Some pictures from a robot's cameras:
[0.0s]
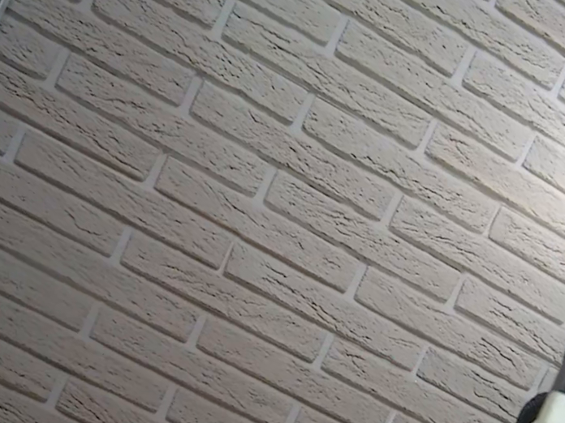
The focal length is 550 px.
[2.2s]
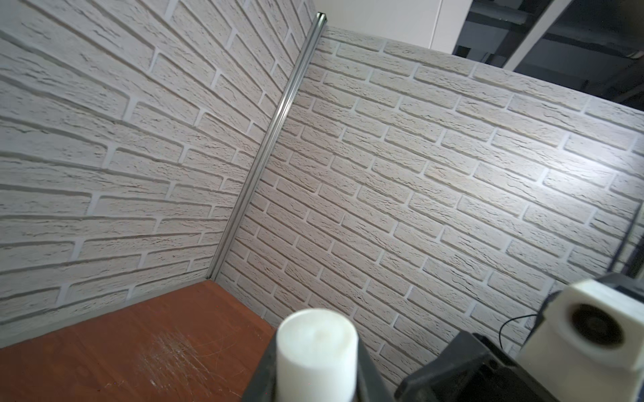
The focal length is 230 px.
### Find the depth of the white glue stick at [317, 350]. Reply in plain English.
The camera is separated from the white glue stick at [317, 350] by 6.5 cm.

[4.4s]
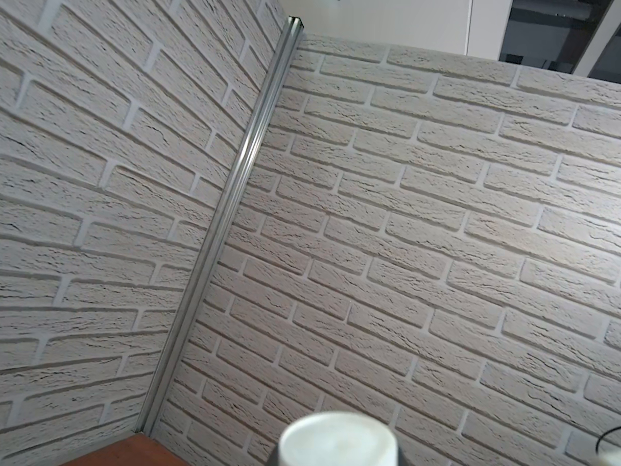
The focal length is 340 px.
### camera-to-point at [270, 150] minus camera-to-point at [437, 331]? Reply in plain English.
The point at [270, 150] is more remote from the camera than the point at [437, 331] by 20.2 cm.

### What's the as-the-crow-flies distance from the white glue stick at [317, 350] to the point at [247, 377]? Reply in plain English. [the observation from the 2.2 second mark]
The segment joining the white glue stick at [317, 350] and the point at [247, 377] has a length of 59.4 cm.

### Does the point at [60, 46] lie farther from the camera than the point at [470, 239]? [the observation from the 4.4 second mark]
no

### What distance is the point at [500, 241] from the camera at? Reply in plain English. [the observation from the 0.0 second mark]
The point at [500, 241] lies at roughly 65.6 cm from the camera.

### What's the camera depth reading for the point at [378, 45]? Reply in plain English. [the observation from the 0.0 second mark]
Along the camera's viewing axis, the point at [378, 45] is 68.8 cm out.

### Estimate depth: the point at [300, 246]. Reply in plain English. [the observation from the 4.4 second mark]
Looking through the camera, the point at [300, 246] is about 75.3 cm away.

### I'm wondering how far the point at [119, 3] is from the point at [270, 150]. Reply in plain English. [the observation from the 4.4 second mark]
From the point at [270, 150] to the point at [119, 3] it is 36.7 cm.

